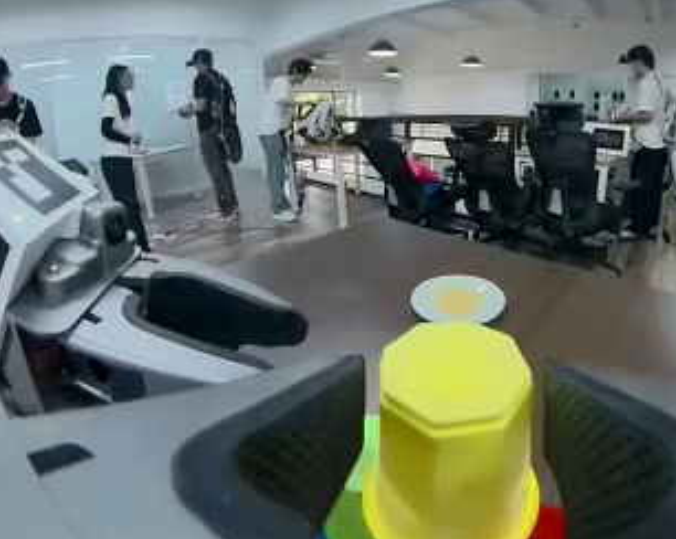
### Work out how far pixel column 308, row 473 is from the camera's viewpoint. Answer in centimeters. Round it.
8

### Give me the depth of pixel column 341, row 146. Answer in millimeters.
2832

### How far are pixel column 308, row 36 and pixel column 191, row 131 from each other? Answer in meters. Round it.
2.27

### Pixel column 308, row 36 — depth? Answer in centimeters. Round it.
404

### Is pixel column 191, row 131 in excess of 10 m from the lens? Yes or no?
No.

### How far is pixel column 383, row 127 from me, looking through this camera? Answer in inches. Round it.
77

